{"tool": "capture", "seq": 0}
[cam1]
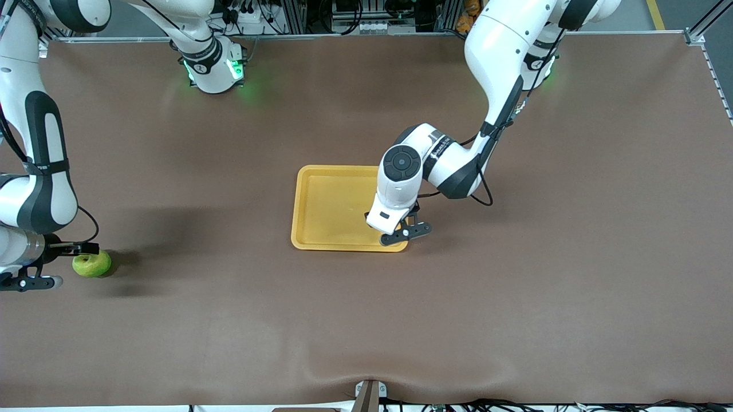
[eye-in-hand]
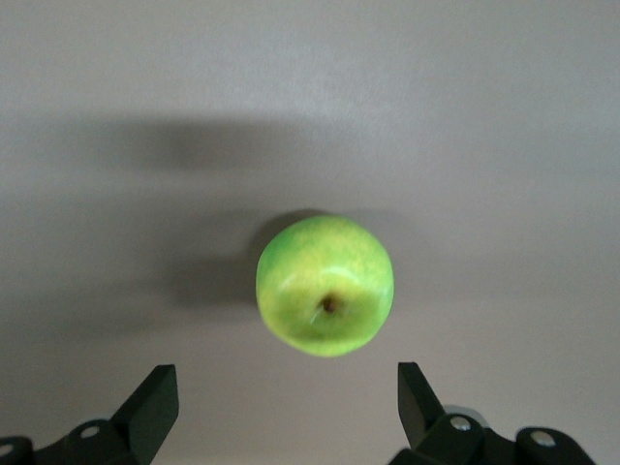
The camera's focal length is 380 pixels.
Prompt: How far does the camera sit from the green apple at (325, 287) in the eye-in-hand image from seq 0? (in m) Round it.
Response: 0.20 m.

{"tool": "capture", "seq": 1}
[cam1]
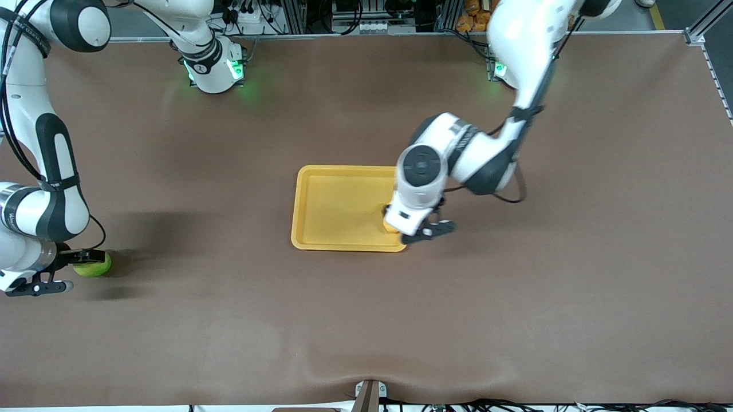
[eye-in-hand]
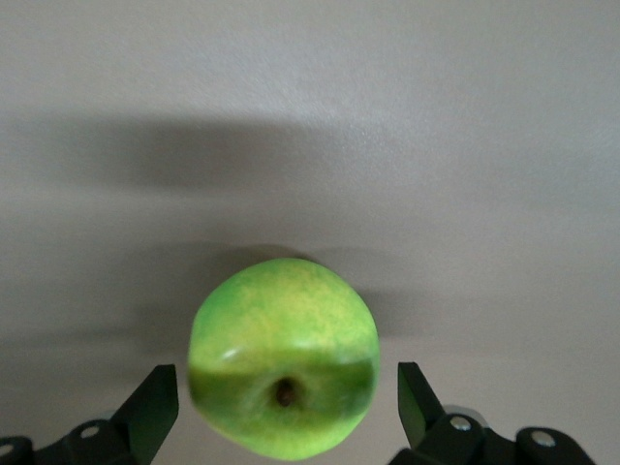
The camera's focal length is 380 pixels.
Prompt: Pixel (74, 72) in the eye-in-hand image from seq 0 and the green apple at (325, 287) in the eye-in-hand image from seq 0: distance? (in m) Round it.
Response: 0.19 m.

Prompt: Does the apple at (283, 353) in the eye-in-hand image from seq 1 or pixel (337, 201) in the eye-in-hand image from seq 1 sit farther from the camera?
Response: Pixel (337, 201) in the eye-in-hand image from seq 1.

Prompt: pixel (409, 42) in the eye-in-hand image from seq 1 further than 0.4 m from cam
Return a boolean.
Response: False

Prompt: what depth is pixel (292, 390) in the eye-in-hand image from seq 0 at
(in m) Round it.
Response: 0.29 m.

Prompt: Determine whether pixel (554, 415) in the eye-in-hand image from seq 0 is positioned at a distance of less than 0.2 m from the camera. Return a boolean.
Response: False

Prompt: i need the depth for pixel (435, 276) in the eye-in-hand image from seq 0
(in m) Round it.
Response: 0.28 m.

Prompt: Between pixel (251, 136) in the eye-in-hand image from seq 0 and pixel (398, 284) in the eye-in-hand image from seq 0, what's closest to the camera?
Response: Pixel (251, 136) in the eye-in-hand image from seq 0.

